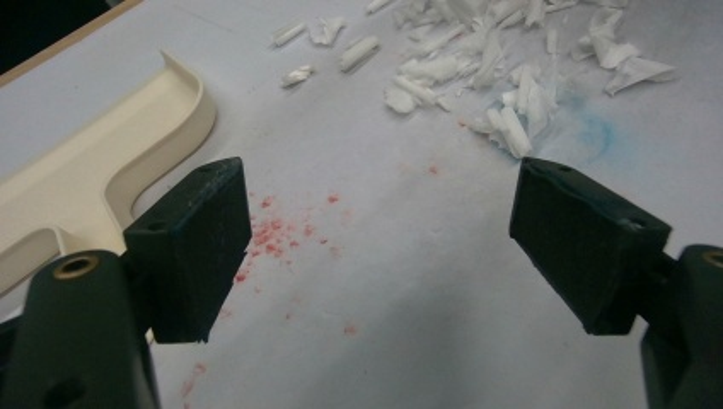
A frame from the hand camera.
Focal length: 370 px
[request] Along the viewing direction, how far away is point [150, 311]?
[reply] Roughly 74mm.
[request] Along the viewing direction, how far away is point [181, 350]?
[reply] Roughly 141mm.
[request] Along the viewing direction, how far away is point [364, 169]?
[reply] Roughly 170mm.
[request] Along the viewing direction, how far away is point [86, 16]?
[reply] Roughly 1342mm.
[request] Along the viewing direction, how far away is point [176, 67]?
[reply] Roughly 238mm.
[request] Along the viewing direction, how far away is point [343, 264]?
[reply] Roughly 145mm.
